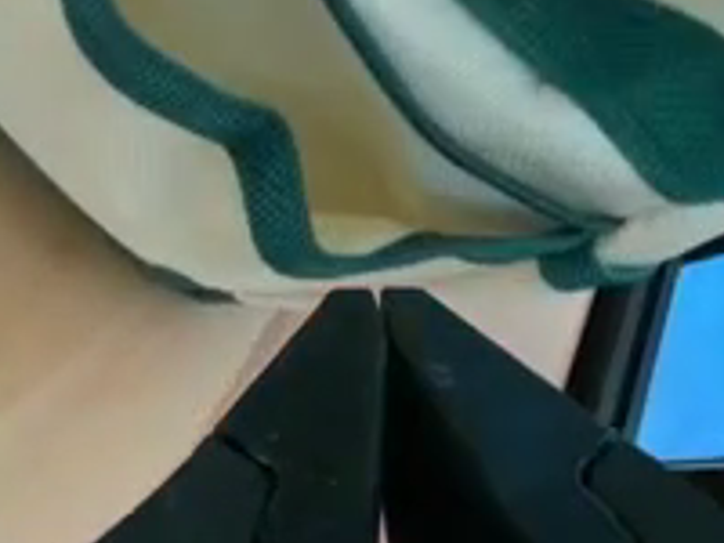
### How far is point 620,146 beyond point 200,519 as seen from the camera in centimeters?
about 9.0 centimeters

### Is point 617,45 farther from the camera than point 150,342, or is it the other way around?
point 150,342

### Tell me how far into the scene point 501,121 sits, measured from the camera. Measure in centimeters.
about 15.2 centimeters

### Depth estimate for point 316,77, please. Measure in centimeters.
about 15.6 centimeters

